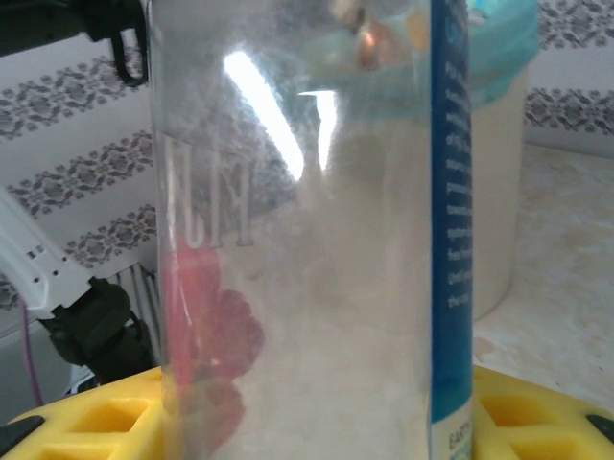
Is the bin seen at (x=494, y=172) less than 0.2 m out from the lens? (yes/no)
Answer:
no
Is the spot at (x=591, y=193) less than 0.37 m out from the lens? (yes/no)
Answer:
no
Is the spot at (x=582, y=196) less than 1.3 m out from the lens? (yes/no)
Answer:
yes
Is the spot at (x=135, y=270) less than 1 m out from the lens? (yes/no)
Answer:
yes
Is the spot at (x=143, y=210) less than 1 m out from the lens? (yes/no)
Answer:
yes
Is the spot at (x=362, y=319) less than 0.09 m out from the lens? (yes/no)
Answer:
yes
